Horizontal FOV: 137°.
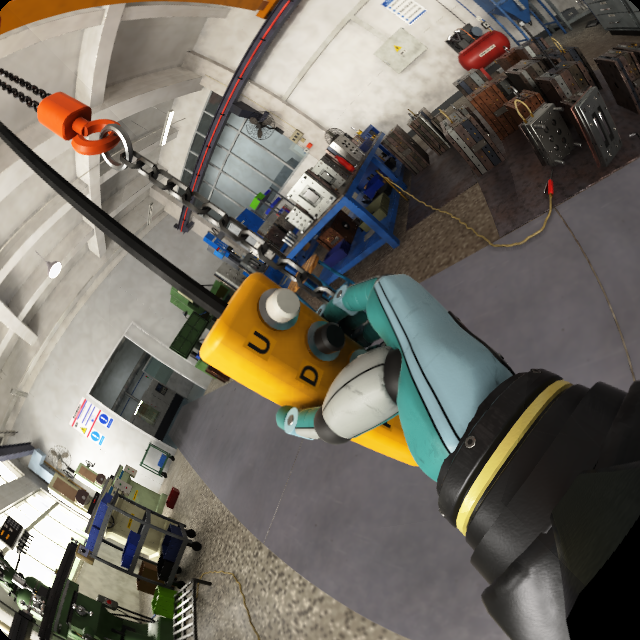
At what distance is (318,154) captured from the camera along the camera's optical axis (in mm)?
4643

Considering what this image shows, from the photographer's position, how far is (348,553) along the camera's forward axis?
69.3 cm

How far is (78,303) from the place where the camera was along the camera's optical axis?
15.966 ft

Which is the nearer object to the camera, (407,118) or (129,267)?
(407,118)

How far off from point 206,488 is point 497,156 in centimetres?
372.9

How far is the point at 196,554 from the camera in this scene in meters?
1.484

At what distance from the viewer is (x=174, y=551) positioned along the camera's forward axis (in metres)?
1.351

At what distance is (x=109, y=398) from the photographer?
1161.2 centimetres

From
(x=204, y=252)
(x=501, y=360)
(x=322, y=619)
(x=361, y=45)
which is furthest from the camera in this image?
(x=204, y=252)

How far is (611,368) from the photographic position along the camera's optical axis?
0.375m

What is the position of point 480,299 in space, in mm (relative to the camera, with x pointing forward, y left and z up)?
(936, -639, 82)

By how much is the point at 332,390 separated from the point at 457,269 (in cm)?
126.3

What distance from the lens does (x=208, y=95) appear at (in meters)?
4.058

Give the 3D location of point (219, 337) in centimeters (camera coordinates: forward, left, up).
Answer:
(13.3, 5.2, -0.9)

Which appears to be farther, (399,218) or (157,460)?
(157,460)

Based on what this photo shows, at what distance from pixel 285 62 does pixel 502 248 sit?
205.75 inches

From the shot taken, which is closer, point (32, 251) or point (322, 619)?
point (322, 619)

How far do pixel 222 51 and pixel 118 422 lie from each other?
8354 millimetres

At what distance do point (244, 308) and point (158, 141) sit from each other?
7089mm

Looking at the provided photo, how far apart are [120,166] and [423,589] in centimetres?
122.3

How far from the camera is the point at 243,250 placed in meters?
7.608

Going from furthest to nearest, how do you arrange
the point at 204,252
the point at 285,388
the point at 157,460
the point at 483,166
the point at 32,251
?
the point at 204,252 → the point at 157,460 → the point at 32,251 → the point at 483,166 → the point at 285,388

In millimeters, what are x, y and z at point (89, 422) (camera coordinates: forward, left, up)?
(4228, 5293, -2354)
